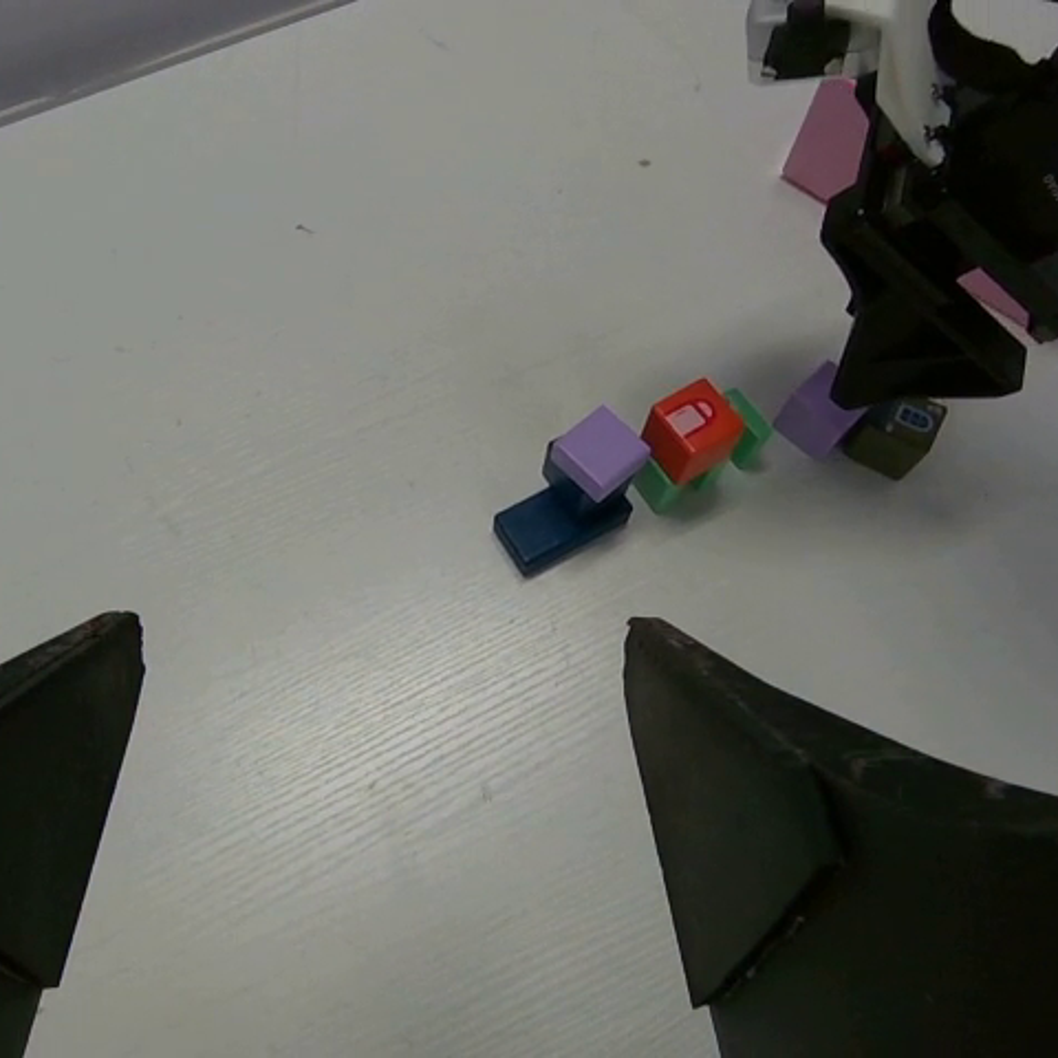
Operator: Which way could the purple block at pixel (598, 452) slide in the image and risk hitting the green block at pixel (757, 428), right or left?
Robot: Right
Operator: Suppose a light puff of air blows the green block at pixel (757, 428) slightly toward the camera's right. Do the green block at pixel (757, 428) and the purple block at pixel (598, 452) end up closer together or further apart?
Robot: Further apart
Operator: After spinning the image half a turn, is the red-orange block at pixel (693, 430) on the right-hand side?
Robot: No
